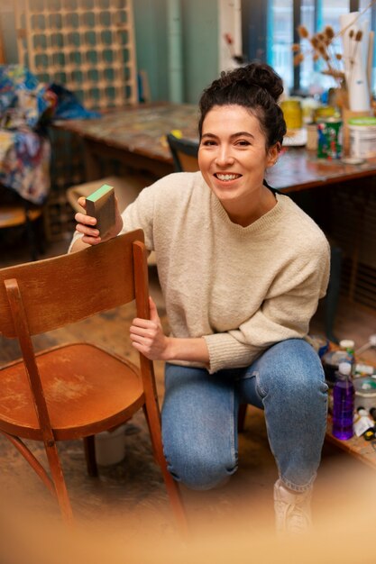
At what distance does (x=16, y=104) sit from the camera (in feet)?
10.5

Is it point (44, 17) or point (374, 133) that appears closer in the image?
point (374, 133)

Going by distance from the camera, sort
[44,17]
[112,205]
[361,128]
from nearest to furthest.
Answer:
[112,205] → [361,128] → [44,17]

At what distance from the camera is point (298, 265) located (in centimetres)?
129

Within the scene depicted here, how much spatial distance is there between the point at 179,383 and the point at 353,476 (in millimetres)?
1098

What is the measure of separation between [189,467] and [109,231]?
1.65 ft

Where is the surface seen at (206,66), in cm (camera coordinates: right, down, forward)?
(10, -119, 351)

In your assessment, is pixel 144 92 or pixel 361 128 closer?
pixel 361 128

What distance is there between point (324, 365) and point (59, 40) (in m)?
2.62

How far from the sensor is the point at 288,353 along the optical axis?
4.20 ft

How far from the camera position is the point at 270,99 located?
121cm

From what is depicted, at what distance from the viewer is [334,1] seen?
2.87m

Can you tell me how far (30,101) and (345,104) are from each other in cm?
160

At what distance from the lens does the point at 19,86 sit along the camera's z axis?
3156mm

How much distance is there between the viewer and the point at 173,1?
350 cm

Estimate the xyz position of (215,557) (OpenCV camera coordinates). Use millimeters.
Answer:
(9, 96, 222)

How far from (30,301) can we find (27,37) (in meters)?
2.60

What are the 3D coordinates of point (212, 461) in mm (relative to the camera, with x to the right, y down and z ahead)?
(49, 359, 1271)

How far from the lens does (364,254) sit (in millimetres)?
2672

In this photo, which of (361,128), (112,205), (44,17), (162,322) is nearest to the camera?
(112,205)

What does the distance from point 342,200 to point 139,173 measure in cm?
136

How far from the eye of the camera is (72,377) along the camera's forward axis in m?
1.42

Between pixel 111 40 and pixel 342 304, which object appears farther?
pixel 111 40
